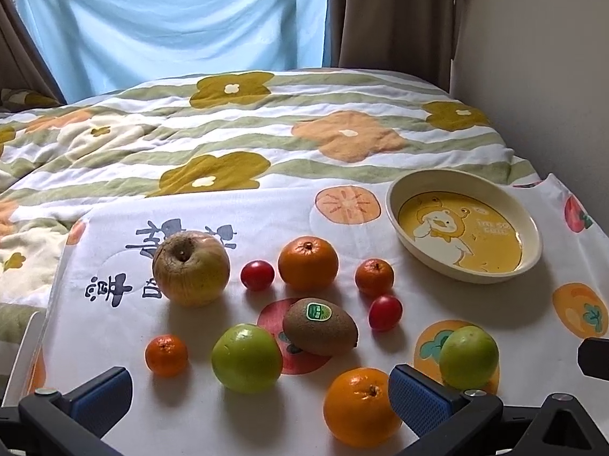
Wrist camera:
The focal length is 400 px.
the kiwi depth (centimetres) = 32.5
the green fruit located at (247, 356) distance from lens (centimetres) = 29.7
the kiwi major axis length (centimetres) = 6.6
